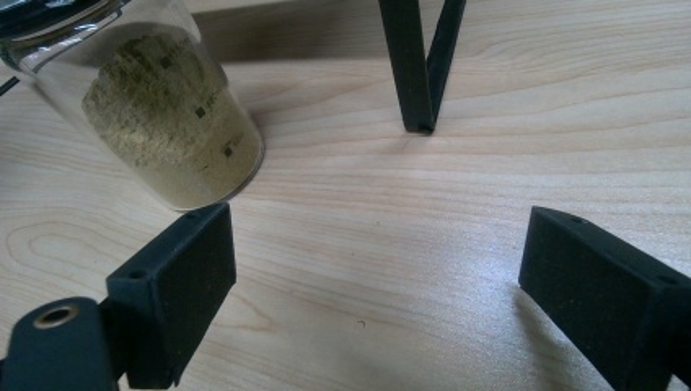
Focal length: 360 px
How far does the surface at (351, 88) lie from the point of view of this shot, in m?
0.163 metres.
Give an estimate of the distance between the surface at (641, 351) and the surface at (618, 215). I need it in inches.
~2.1 inches
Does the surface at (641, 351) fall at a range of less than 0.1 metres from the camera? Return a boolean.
True
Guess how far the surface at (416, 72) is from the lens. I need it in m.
About 0.113 metres from the camera.
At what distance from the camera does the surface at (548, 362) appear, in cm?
8.3 centimetres from the camera.
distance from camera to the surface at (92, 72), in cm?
9.9 centimetres.
